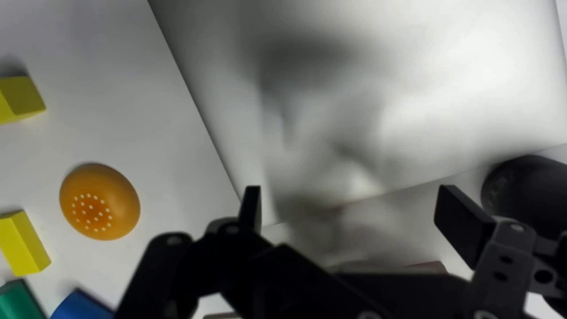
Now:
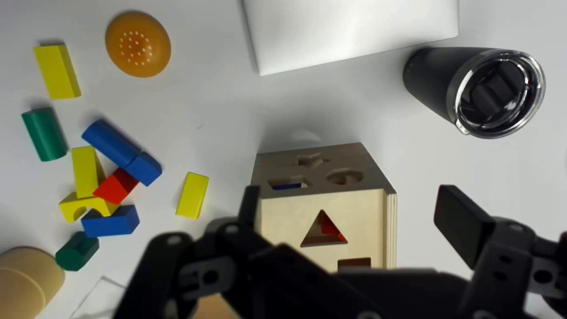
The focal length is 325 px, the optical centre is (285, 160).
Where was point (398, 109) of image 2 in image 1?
hidden
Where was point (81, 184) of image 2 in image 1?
out of view
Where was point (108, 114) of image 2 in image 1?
[84, 281]
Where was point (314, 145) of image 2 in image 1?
hidden
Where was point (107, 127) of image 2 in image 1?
[83, 297]
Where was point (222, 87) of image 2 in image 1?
hidden
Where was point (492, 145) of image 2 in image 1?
out of view
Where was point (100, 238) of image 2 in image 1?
out of view
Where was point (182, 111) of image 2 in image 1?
hidden
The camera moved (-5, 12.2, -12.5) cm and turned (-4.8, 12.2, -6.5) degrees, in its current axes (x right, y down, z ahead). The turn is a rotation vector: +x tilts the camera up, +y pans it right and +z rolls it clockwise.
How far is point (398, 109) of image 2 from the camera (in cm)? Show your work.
Match in image 1: hidden, so can't triangulate
Depth by eye ≈ 40.4 cm
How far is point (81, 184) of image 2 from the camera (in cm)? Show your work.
Match in image 1: out of view, so can't triangulate
Depth by eye ≈ 41.2 cm
